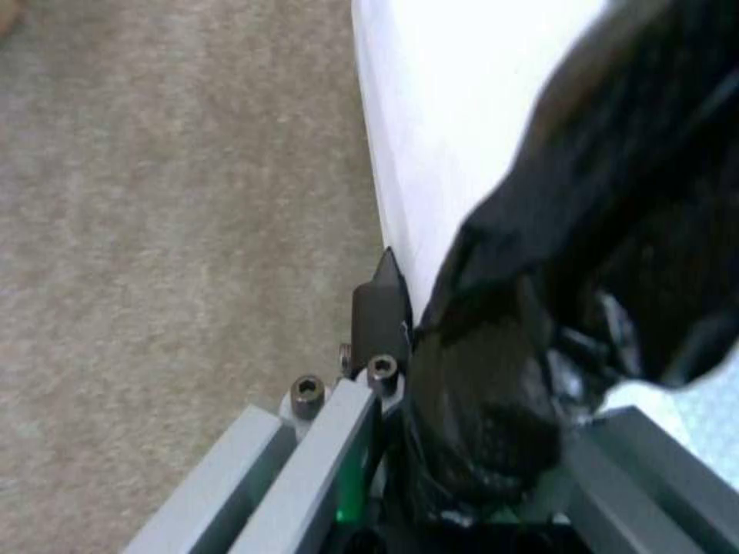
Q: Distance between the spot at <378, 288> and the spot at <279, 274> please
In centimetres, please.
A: Around 16.3 centimetres
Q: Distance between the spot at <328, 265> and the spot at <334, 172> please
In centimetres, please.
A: Around 5.4 centimetres
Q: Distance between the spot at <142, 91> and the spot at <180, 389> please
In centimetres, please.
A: Around 14.5 centimetres
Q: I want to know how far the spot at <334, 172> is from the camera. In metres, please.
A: Around 0.289 metres
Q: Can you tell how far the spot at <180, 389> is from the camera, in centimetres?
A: Around 24.8 centimetres
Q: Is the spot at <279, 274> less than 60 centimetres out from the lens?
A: Yes
